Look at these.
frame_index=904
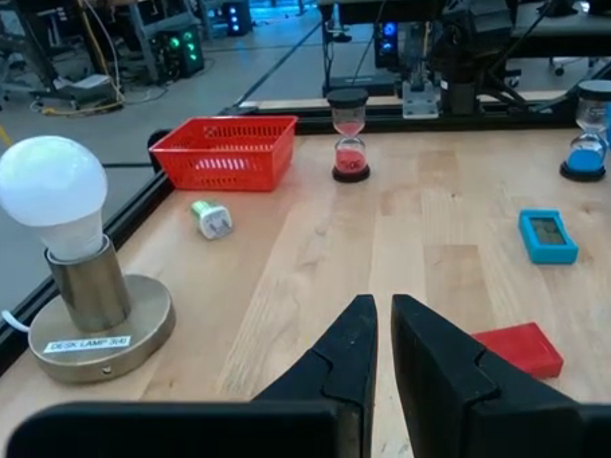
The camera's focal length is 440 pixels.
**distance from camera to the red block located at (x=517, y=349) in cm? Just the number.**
26.3

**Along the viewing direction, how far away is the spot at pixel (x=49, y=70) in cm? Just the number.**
372.8

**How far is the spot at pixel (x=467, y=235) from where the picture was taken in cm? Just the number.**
39.8

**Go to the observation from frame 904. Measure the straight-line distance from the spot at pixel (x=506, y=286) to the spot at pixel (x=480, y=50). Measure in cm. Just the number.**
36.7

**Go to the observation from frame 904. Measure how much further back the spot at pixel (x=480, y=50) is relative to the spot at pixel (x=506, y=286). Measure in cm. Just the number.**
22.4

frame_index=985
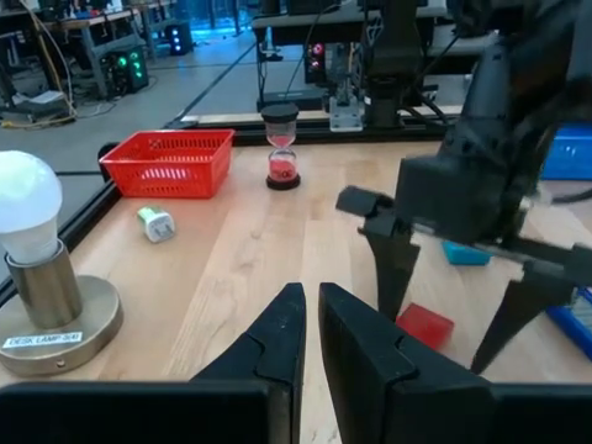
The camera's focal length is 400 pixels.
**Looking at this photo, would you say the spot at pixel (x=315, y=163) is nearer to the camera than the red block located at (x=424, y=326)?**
No.

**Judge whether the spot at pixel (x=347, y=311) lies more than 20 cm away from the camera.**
No.

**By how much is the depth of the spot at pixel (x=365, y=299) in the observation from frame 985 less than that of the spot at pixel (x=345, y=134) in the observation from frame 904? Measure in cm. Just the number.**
16.0

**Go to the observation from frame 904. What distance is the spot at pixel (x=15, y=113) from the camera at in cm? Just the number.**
398.1

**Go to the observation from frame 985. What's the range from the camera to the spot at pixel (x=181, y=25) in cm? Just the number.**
512.4

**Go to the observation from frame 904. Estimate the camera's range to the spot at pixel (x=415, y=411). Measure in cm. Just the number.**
8.1

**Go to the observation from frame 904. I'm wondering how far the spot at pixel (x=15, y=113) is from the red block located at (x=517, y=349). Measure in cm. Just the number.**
469.6

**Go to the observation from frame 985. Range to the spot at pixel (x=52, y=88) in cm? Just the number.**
368.9

